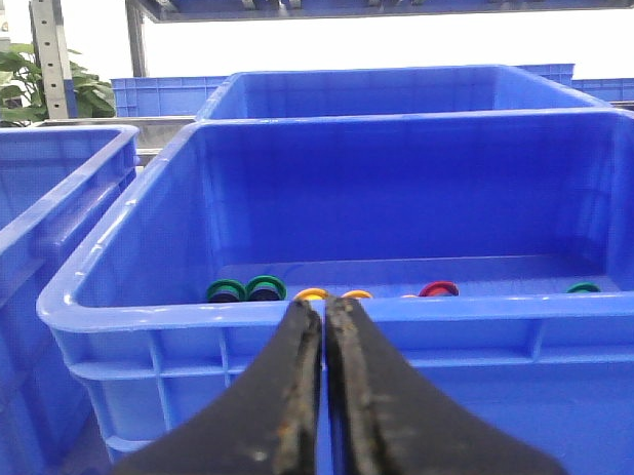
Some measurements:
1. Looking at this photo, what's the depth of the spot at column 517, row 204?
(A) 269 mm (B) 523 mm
B
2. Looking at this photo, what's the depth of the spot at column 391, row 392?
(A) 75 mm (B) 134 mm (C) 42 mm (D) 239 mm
A
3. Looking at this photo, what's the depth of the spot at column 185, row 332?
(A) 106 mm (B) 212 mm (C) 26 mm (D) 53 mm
B
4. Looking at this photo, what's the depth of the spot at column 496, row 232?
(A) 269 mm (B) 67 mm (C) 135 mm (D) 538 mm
D
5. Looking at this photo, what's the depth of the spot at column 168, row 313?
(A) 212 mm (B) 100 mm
A
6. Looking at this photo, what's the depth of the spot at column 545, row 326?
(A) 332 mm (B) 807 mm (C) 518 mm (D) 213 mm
D
